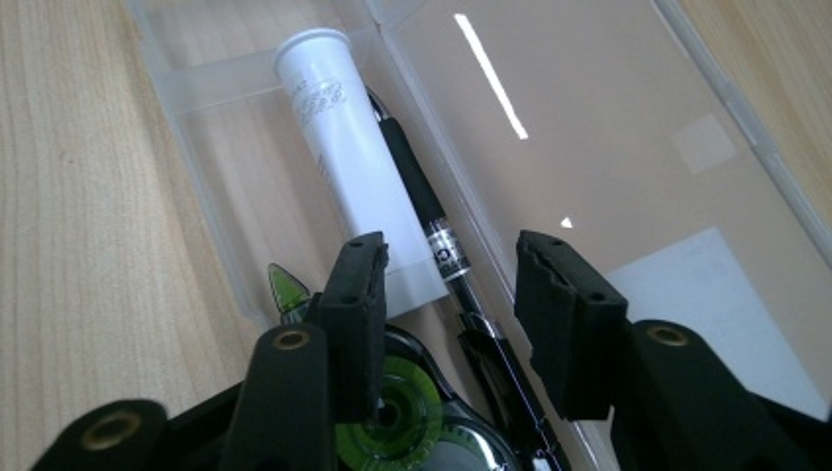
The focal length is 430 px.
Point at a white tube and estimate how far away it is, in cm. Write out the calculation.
Location: (348, 167)
Edge pixels: (330, 181), (390, 157)
Size in pixels = sqrt((390 - 330)^2 + (181 - 157)^2) = 65 px
True size ≈ 1.9 cm
Depth = focal length * true size / size in pixels = 430 * 1.9 / 65 = 12.6 cm
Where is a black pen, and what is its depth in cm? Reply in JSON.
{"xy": [432, 226], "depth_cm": 13.7}
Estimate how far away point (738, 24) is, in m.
0.218
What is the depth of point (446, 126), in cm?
16.1
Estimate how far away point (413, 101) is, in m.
0.161
